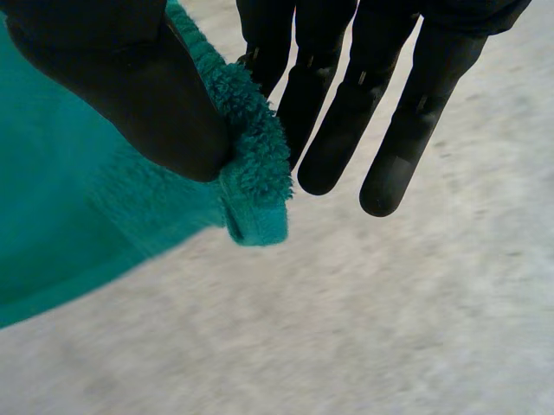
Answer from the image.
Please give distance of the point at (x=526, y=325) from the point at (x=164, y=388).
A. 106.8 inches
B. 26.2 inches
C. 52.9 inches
B.
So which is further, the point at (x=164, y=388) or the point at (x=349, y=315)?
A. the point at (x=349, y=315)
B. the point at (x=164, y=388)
A.
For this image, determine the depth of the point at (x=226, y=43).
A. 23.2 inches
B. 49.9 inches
A.
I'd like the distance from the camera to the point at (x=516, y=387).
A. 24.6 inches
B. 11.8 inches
A.
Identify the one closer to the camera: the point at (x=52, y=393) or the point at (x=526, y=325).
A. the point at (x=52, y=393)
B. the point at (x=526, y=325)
A.
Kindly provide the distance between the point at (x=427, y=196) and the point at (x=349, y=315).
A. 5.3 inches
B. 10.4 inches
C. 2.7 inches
B.
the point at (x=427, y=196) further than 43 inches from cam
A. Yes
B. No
B.
